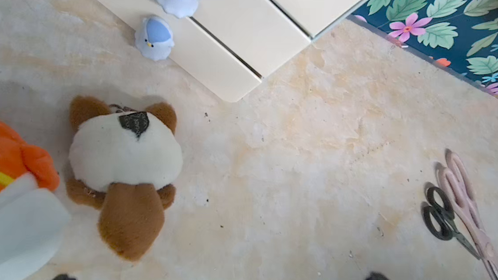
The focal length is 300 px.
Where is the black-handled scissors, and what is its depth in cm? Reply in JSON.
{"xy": [438, 211], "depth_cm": 37.7}
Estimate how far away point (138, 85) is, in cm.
24.7
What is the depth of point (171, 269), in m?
0.217
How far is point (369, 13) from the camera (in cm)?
46.3
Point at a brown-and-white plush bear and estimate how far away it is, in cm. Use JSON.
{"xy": [124, 150], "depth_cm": 18.8}
